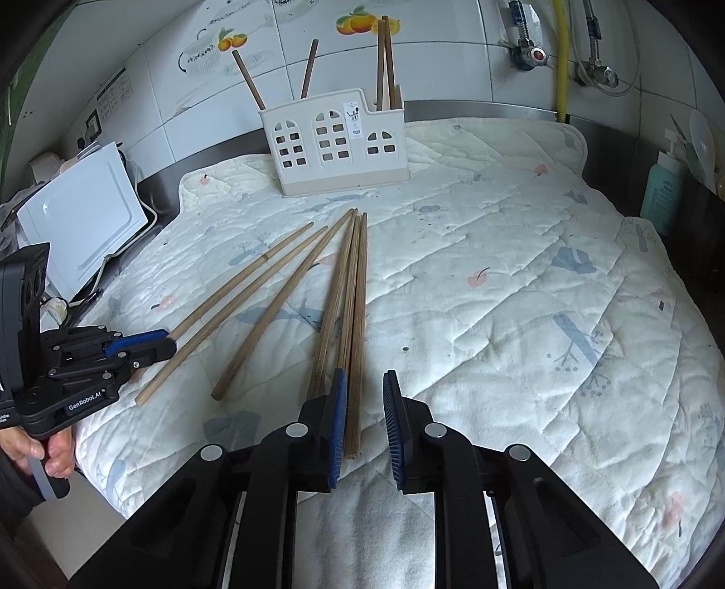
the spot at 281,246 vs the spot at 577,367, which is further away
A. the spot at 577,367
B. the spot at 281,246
B
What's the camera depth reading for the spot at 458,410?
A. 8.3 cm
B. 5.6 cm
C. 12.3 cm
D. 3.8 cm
C
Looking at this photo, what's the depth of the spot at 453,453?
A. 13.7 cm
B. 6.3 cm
B
